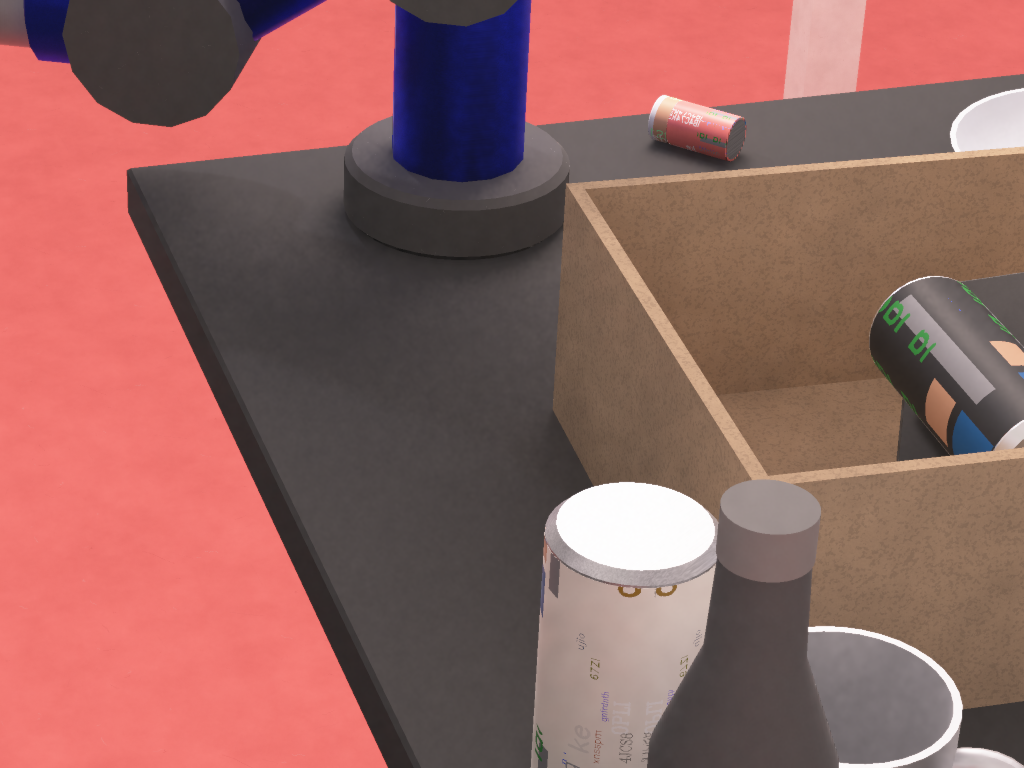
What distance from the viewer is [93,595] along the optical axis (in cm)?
248.9

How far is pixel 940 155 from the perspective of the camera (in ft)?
4.21

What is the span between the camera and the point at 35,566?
2.52m

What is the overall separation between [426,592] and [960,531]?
0.779ft

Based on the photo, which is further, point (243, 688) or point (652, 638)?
point (243, 688)

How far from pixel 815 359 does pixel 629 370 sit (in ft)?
0.57

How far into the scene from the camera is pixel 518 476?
4.101 ft

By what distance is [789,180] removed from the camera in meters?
1.26

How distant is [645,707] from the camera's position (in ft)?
3.28

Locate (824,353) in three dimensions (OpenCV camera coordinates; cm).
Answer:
(15.1, -1.5, 131.9)

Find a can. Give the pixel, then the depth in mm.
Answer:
(617, 620), 979 mm

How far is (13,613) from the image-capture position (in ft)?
8.07

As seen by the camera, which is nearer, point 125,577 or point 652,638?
point 652,638

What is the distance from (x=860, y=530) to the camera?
1.05 meters

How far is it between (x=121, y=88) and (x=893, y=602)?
53.5 cm

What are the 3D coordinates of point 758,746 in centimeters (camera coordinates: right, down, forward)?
(7.5, 11.0, 82.8)

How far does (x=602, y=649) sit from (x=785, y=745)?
0.543ft

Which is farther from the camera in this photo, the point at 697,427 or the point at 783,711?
the point at 697,427
